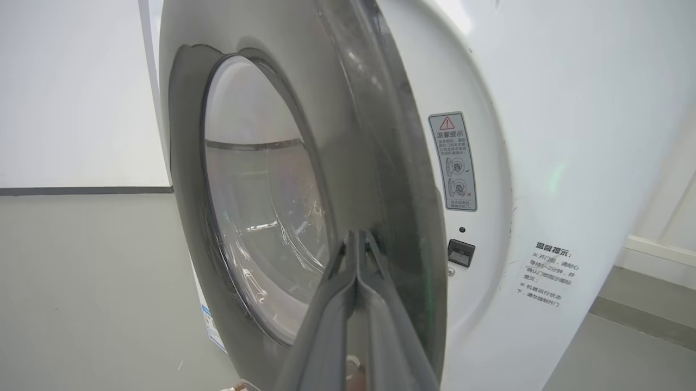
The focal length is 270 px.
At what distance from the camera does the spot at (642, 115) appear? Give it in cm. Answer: Its depth is about 14.0 centimetres.
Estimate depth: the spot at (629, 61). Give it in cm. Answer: That's 13.3 centimetres.
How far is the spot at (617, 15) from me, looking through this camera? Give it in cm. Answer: The camera is 13.2 centimetres from the spot at (617, 15).
